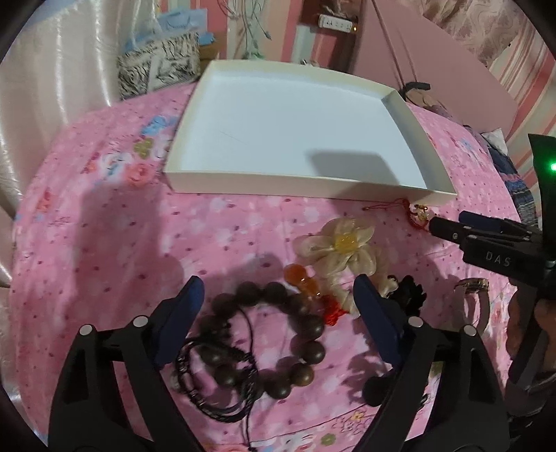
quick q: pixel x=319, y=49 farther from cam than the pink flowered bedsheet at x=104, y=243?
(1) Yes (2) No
(1)
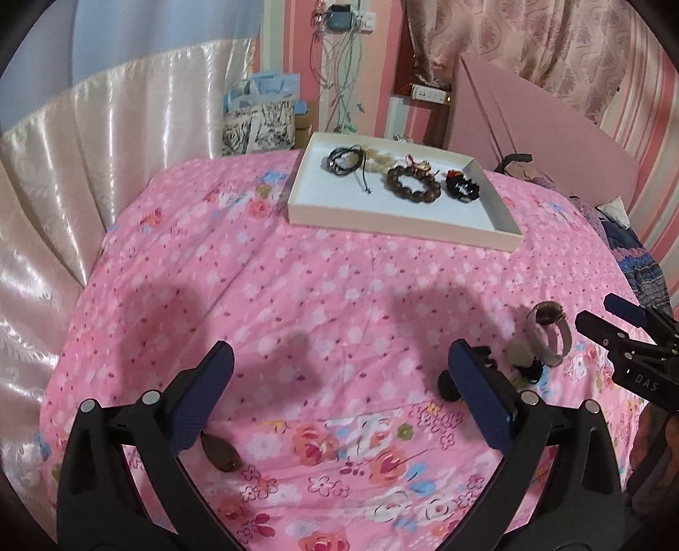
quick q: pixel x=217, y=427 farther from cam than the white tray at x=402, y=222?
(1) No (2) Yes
(1)
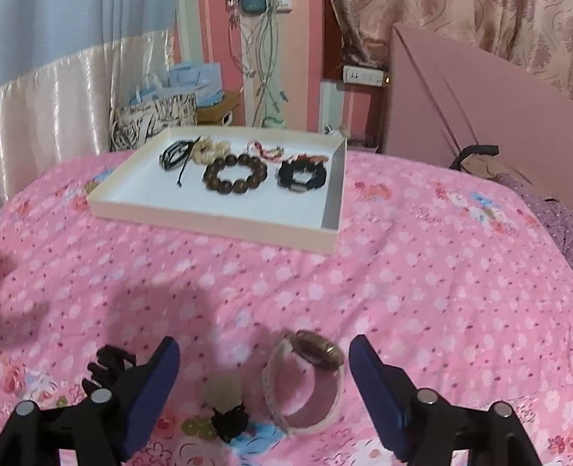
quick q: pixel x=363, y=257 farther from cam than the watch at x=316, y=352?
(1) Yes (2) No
(1)
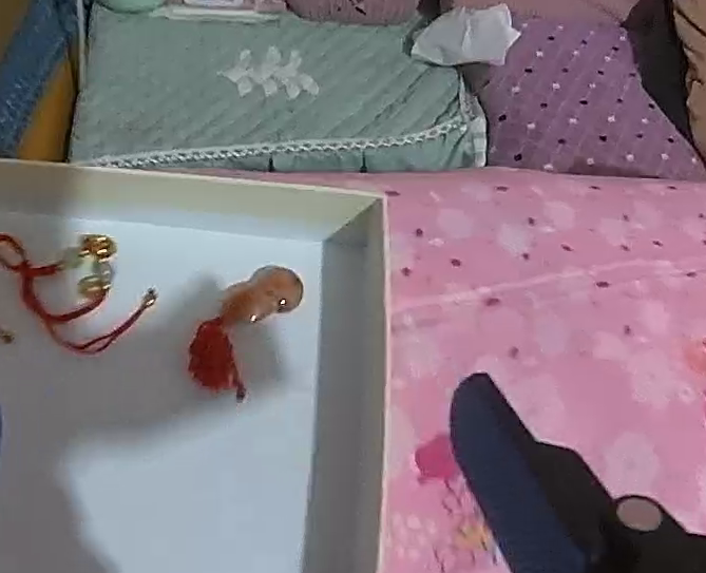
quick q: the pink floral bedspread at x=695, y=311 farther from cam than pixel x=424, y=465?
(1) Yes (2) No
(1)
